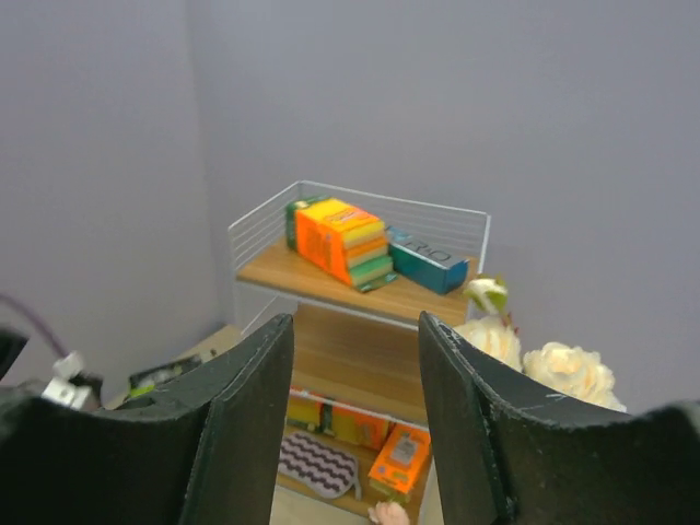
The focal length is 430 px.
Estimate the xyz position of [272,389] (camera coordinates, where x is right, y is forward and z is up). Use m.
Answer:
(-0.022, 0.110, -0.031)

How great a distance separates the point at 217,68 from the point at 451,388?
889mm

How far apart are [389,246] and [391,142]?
0.210 m

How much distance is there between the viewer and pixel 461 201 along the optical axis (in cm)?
67.4

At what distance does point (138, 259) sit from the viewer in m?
0.881

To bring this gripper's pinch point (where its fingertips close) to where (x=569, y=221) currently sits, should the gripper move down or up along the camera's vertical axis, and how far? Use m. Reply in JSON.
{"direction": "up", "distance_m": 0.085}

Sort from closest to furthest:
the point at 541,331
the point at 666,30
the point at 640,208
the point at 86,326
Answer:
the point at 666,30
the point at 640,208
the point at 541,331
the point at 86,326

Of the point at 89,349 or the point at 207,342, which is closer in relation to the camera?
the point at 89,349

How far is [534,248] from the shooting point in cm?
63.8

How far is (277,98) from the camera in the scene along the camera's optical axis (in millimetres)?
780

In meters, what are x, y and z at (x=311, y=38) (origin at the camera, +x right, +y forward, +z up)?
(-0.078, 0.700, 0.378)

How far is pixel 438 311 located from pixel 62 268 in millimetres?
671

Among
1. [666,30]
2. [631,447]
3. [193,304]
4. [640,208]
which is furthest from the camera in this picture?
[193,304]

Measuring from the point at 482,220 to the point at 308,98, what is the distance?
369mm

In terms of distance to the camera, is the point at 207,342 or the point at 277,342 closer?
the point at 277,342

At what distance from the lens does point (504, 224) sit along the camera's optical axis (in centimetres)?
65.0

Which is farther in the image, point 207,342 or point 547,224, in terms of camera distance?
point 207,342

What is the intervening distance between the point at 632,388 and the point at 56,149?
0.973 meters

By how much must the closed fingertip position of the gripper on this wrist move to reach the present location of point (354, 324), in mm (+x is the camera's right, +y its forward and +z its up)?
(-5, 602, -78)

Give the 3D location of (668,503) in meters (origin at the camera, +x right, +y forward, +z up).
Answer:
(0.025, 0.034, -0.019)

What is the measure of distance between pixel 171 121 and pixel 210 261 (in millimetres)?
345

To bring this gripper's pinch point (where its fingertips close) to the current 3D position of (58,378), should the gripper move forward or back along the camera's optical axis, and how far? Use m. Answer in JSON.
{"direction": "forward", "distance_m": 0.270}

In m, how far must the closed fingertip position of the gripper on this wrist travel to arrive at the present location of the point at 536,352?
0.233

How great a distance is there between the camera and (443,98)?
2.062ft

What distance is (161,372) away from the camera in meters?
0.893

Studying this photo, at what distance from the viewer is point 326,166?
2.563ft

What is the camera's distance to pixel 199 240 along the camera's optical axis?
1002 millimetres
